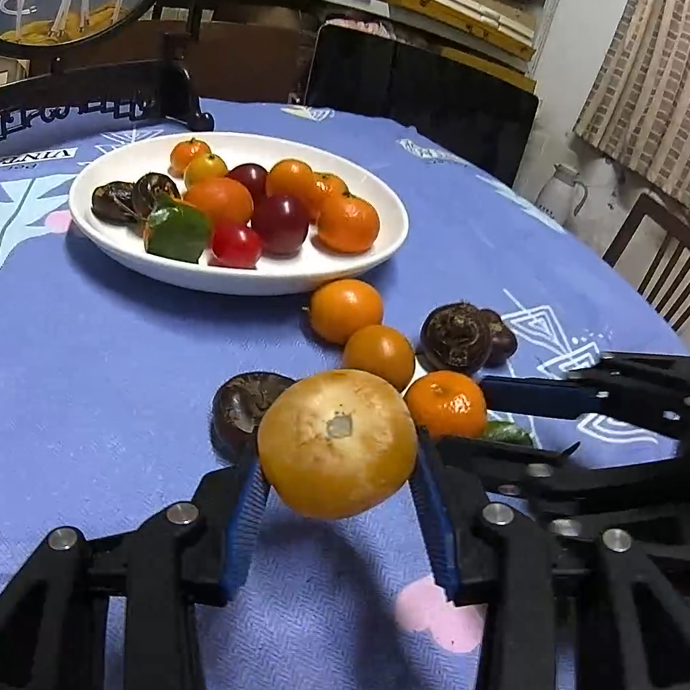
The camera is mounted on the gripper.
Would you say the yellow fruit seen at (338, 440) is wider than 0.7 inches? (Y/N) Y.
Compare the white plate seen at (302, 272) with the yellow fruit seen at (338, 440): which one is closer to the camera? The yellow fruit.
